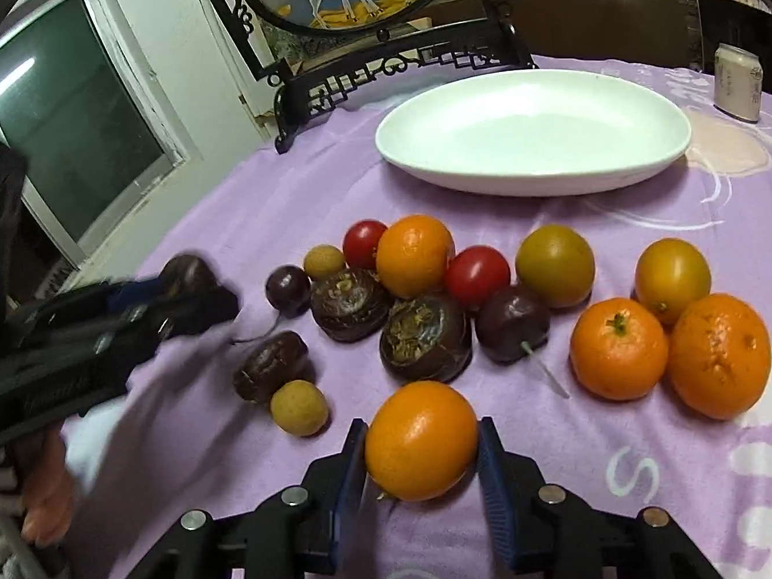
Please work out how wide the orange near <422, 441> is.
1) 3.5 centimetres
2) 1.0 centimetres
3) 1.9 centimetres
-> 1) 3.5 centimetres
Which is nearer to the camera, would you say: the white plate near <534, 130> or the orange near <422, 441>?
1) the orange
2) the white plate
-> 1) the orange
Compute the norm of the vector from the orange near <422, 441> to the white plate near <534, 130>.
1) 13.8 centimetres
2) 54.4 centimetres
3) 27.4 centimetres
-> 3) 27.4 centimetres
